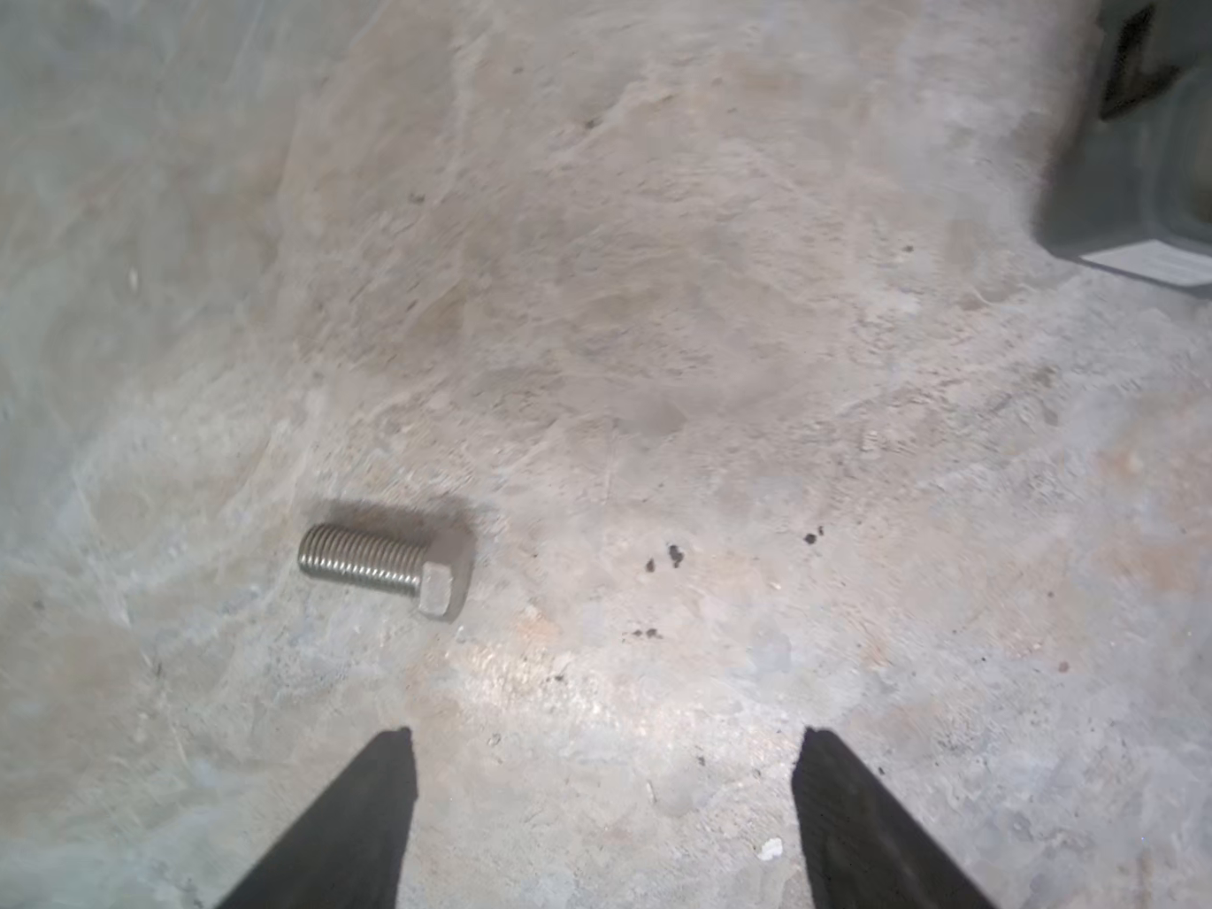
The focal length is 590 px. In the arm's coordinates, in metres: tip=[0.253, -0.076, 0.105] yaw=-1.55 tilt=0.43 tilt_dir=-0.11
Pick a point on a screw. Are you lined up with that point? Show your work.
Screw: at (376, 563)
Going straight down, the gripper lands at: (582, 566)
Error right in the picture ≈ -0.062 m
Error up in the picture ≈ 0.005 m
Picture right, in the arm's axes = (cos(yaw), sin(yaw)) = (cos(-1.55), sin(-1.55)) = (0.021, -1.000)
Picture up, in the arm's axes = (-sin(yaw), cos(yaw)) = (1.000, 0.021)
Move = error right × picture right + error up × picture up = -0.062 × (0.021, -1.000) + 0.005 × (1.000, 0.021) = (0.004, 0.062) m
Target = tip + move = (0.253, -0.076) + (0.004, 0.062) = (0.257, -0.014) m
Distance to move = √(0.004² + 0.062²) = 0.062 m
Lined up (within 0.02 m)? 0.062 ≥ 0.02, so no
